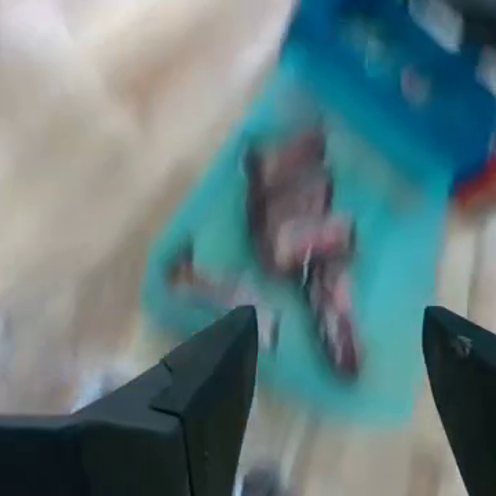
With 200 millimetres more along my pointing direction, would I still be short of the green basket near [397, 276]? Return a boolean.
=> true
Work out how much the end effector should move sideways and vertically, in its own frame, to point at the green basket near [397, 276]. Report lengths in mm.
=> 76 millimetres right, then 109 millimetres down
